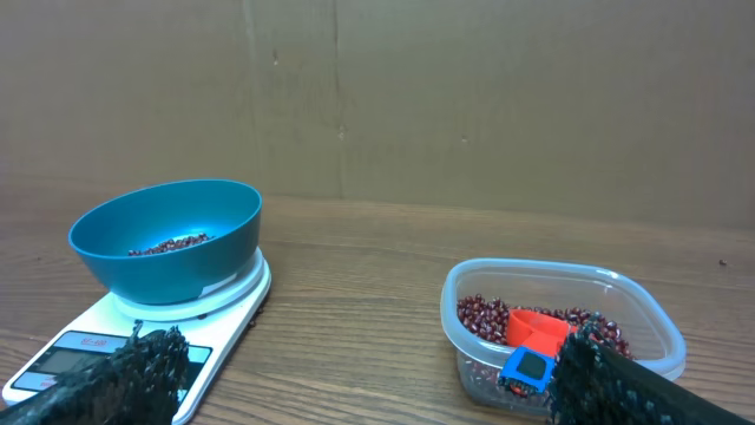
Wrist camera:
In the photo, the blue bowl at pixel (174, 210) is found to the left of the gripper.
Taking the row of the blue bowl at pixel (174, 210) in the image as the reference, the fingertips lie below it.
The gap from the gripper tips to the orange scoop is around 8.2 inches.
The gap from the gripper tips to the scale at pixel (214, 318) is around 11.8 inches.
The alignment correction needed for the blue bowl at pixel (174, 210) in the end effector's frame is 9.1 inches left and 4.3 inches down.
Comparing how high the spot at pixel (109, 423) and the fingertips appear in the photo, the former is lower.
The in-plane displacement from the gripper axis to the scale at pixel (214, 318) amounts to 5.8 inches left and 6.4 inches down.
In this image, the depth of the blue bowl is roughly 17.2 inches.
